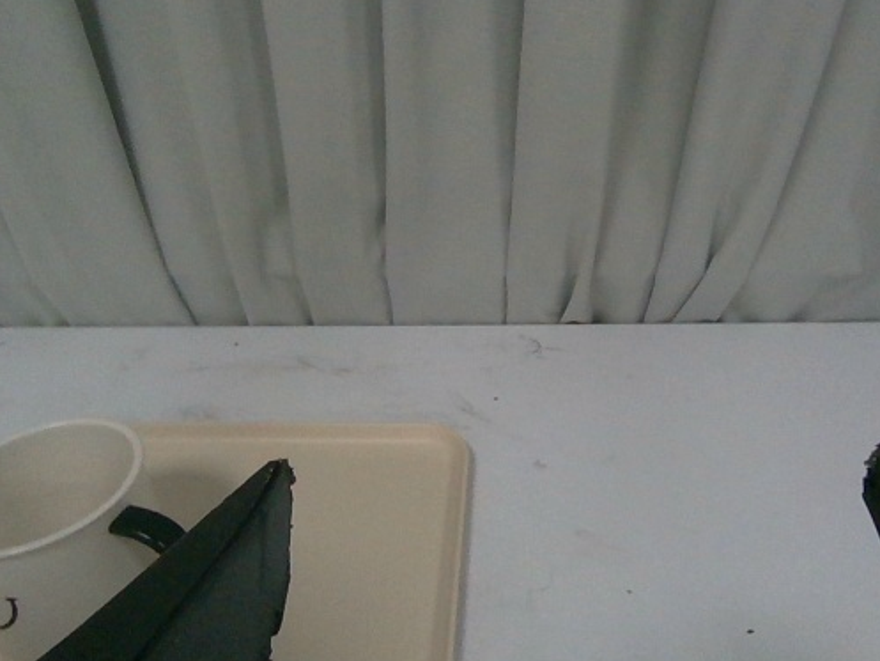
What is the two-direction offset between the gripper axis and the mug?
Slide 193 mm to the left and 177 mm down.
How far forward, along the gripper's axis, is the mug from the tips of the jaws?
Around 149 mm forward.
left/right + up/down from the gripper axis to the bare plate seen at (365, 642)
Needs 74 mm to the left and 257 mm down to point at the bare plate.
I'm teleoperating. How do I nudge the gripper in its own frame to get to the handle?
It needs 174 mm to the left, 187 mm down and 158 mm forward.
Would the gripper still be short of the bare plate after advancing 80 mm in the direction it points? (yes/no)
yes
